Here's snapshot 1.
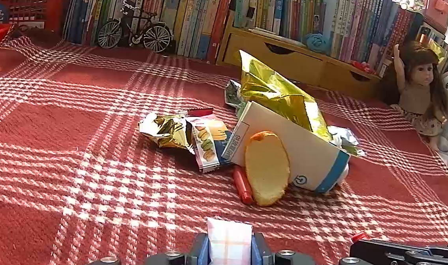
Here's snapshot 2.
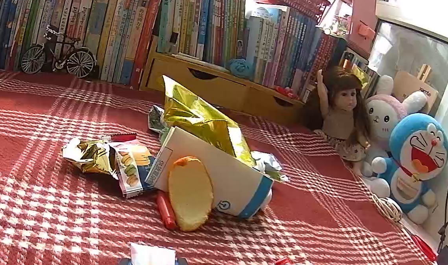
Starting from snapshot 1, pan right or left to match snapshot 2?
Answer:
Right.
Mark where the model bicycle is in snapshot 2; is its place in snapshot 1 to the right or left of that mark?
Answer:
Right.
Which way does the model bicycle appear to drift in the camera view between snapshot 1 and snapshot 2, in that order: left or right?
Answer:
Left.
